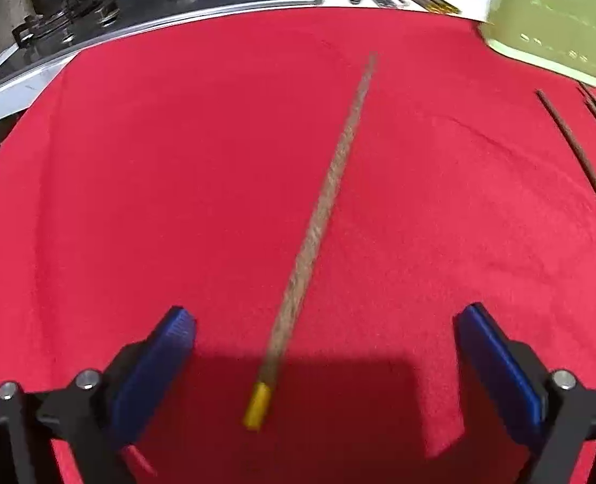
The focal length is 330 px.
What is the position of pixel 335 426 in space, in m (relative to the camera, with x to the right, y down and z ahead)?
(0.011, 0.062, 0.098)

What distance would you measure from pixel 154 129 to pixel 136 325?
12.7 centimetres

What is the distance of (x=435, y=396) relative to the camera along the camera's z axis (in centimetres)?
10.0

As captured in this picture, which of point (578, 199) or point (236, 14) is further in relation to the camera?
point (236, 14)

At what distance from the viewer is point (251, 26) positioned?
26.6 cm

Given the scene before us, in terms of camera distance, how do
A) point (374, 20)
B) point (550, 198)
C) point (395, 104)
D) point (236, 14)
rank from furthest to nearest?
point (236, 14), point (374, 20), point (395, 104), point (550, 198)

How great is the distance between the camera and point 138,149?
0.180 metres

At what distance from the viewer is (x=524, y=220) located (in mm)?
133

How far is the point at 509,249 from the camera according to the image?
0.413 feet

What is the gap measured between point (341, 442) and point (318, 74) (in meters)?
0.213

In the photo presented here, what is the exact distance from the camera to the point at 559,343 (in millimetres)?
100

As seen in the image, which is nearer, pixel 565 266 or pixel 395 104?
pixel 565 266

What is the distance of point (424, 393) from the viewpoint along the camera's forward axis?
0.330 feet

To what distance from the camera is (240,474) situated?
0.298 ft

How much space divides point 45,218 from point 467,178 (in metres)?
0.239

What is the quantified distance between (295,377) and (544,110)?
240 mm

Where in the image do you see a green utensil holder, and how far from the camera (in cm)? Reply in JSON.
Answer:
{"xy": [557, 14], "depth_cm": 16.8}

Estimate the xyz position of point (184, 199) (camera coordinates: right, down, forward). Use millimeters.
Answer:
(-56, -20, 155)
